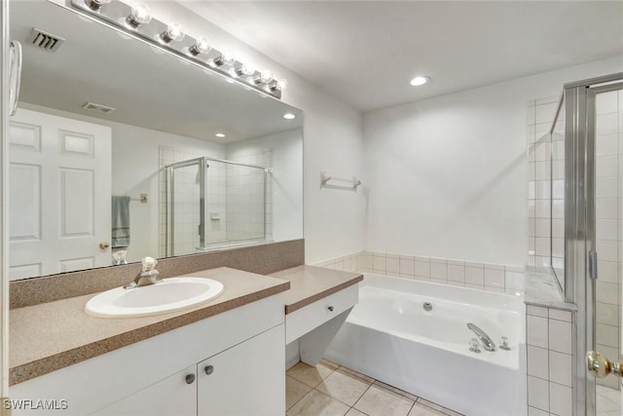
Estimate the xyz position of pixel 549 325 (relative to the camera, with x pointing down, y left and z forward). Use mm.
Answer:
(603, -1218, 1405)

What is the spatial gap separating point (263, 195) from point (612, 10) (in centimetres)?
227

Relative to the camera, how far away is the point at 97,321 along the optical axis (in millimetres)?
851

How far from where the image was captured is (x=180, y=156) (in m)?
1.51

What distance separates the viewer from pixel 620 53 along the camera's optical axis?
1857mm

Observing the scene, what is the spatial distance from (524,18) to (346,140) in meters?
1.54

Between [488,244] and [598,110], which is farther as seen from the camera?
[488,244]

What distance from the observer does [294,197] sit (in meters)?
2.18

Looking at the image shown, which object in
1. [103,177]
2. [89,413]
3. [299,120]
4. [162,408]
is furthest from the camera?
[299,120]

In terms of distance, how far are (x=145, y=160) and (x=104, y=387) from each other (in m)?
1.00

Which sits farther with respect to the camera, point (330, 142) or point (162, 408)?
point (330, 142)

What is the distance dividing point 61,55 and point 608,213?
2492mm

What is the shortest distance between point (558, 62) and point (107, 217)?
3.04 meters

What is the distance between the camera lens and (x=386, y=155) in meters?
2.91

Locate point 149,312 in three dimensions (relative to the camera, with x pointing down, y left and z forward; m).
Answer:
(0.33, 0.52, 0.88)

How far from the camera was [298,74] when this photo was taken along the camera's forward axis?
2193mm

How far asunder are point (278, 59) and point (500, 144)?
1952 millimetres

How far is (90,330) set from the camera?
78 cm

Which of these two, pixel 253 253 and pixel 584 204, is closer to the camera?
pixel 584 204

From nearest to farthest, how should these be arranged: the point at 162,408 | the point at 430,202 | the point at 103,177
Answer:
the point at 162,408
the point at 103,177
the point at 430,202

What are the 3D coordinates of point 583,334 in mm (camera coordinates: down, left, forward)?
(605, -1300, 1312)

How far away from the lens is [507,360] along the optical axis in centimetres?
162

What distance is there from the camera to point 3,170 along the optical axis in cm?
41
